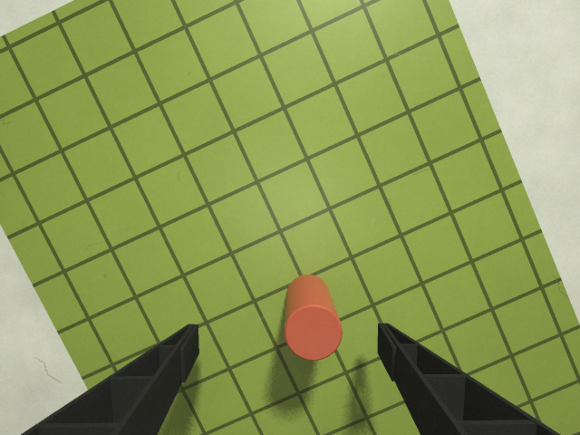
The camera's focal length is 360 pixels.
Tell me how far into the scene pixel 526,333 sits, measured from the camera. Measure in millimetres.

The camera is 201 mm from pixel 526,333.

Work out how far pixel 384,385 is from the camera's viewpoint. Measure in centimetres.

Around 20 cm.

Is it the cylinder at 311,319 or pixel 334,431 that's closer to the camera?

The cylinder at 311,319 is closer to the camera.

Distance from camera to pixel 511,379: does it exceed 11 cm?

Yes.

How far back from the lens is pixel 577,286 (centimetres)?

Around 20 cm.

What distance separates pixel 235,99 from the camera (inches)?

Roughly 7 in from the viewpoint.

